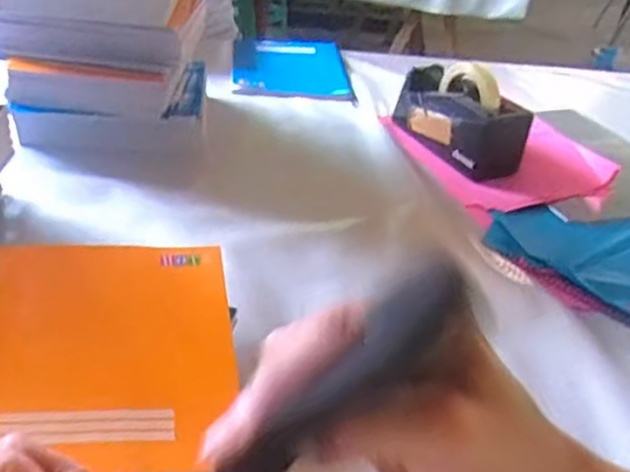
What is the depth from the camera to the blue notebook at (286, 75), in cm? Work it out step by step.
Edges: (232, 63), (348, 73)
True span parallel to the image plane ≈ 20.5 cm
Span in the image = √((348 - 232)² + (73 - 63)²) = 116 px
Focal length ≈ 670 px
Depth = focal length · true span / span in the image = 670 · 20.5 / 116 = 118.4 cm
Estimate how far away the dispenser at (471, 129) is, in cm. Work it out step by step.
Edges: (408, 72), (521, 161)
True span parallel to the image plane ≈ 20.1 cm
Span in the image = √((521 - 408)² + (161 - 72)²) = 144 px
Depth = focal length · true span / span in the image = 670 · 20.1 / 144 = 93.5 cm
